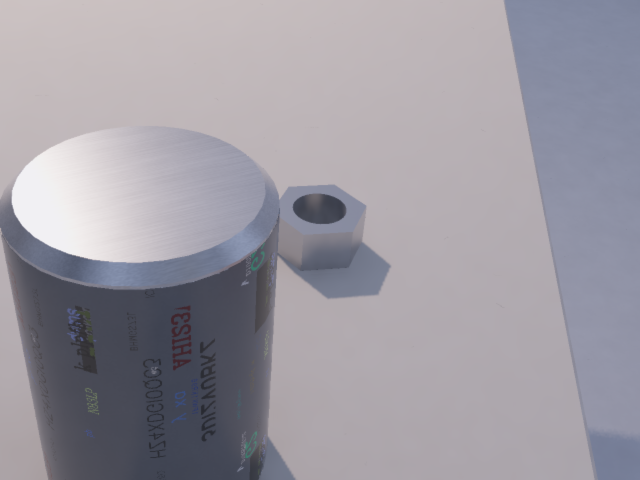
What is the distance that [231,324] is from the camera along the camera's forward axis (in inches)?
8.54

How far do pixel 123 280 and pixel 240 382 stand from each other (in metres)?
0.06

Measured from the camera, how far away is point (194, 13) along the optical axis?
23.84 inches

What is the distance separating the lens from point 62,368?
0.712ft

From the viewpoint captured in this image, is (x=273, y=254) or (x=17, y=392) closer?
(x=273, y=254)

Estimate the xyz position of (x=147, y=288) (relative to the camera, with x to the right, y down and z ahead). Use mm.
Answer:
(-41, 11, 196)

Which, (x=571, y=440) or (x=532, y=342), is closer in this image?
(x=571, y=440)

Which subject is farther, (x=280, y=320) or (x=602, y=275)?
(x=602, y=275)

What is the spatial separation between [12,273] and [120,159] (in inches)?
1.71

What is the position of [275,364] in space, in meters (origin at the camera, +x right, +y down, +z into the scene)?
(-0.017, 0.049, 0.326)

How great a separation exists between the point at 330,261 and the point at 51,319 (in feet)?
0.60

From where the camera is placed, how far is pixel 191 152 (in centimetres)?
23.8

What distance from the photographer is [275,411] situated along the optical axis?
30.7 cm

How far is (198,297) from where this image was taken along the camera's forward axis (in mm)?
204

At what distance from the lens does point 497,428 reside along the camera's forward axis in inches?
12.13

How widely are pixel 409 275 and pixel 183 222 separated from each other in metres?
0.18

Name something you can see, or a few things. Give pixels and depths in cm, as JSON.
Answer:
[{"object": "nut", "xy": [320, 239], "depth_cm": 36.5}]

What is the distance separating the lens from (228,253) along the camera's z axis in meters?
0.20
